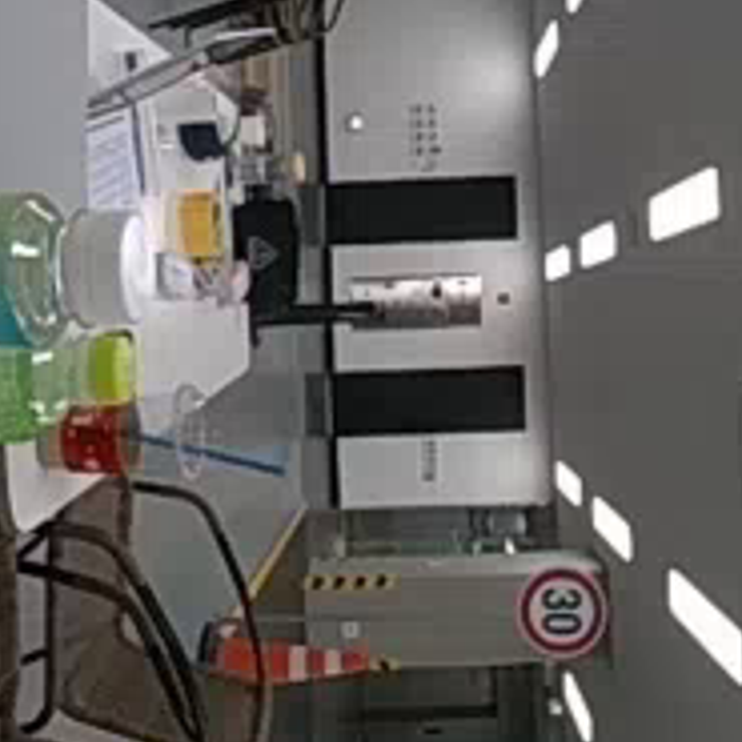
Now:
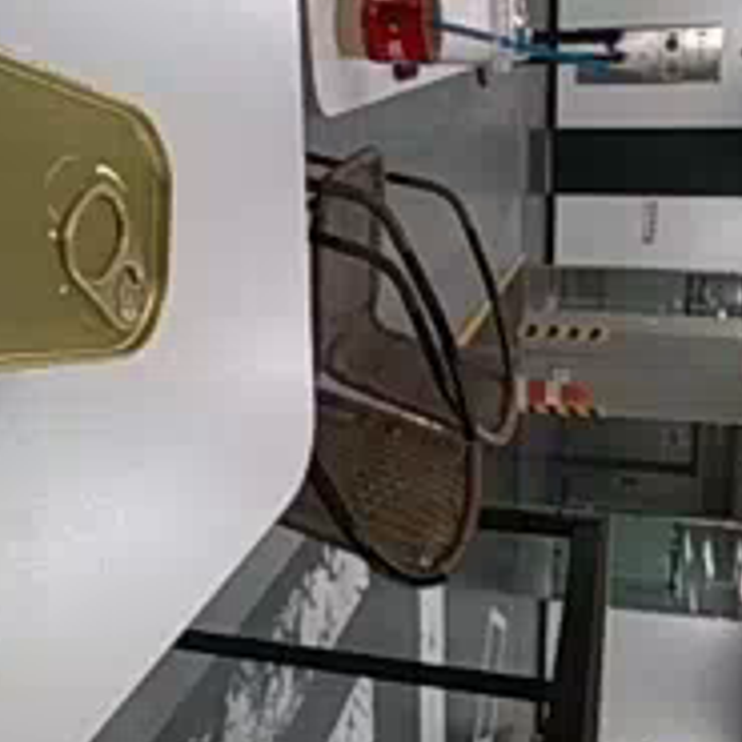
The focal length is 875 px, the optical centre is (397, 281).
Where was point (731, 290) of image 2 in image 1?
[513, 521]
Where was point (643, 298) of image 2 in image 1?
[430, 535]
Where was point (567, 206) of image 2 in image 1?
[349, 447]
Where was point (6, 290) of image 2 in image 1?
out of view
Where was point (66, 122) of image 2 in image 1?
out of view
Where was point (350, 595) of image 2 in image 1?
out of view
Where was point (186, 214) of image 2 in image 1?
out of view
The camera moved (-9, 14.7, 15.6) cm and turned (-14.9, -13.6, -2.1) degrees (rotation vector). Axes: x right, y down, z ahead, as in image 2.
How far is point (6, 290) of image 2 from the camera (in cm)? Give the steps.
In image 1: out of view, so can't triangulate
Depth by eye ≈ 15.9 cm
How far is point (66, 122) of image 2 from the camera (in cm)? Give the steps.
In image 1: out of view, so can't triangulate
Depth by eye ≈ 17.4 cm
